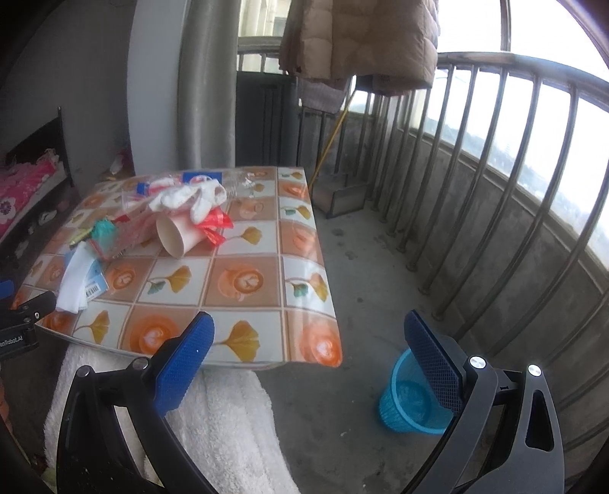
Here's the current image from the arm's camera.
| the spot at <324, 286> depth value | 32.9 cm. |
| the spot at <375, 354> depth value | 70.3 cm. |
| the spot at <158, 141> depth value | 82.9 cm. |
| the spot at <136, 290> depth value | 25.4 cm. |
| the spot at <339, 202> depth value | 133.4 cm. |
